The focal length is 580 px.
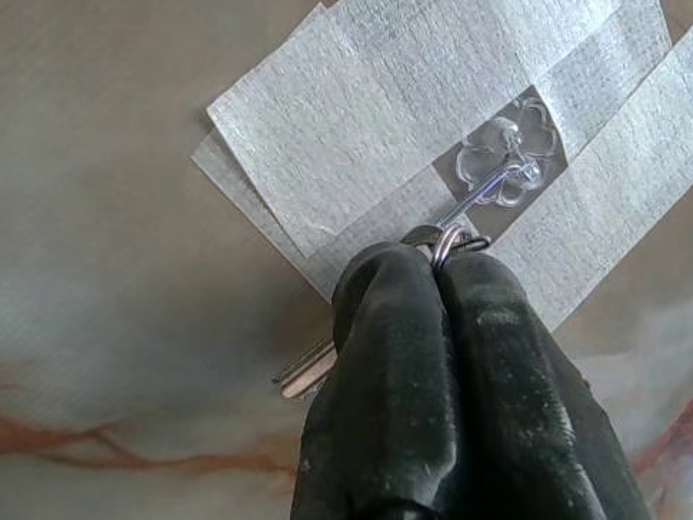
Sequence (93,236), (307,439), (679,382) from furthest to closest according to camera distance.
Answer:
1. (679,382)
2. (93,236)
3. (307,439)

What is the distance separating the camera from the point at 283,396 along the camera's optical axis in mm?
122

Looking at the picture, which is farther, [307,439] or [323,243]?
[323,243]

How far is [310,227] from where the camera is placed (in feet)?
0.353

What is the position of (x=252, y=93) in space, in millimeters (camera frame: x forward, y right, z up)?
(95, -15, 27)

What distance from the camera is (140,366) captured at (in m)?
0.108

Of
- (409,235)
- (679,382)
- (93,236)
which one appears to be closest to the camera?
(93,236)

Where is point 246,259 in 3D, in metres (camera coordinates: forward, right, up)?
(0.106, -0.018, 0.000)

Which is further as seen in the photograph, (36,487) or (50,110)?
(36,487)

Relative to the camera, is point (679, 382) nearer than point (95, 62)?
No

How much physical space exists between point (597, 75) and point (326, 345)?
0.259ft

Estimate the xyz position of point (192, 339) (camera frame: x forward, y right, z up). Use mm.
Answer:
(109, -29, -15)

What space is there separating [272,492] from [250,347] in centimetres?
4.1

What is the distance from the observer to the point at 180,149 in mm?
95

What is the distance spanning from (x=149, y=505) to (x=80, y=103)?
0.272 feet

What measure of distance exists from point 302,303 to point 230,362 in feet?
0.059

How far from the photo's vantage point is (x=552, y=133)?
0.118 metres

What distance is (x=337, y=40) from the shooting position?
0.097 metres

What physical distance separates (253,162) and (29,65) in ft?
0.114

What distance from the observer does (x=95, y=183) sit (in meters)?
0.092

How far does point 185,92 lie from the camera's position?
9.1 centimetres

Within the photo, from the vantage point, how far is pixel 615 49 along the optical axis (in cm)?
11.6

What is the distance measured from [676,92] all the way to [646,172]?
18 millimetres
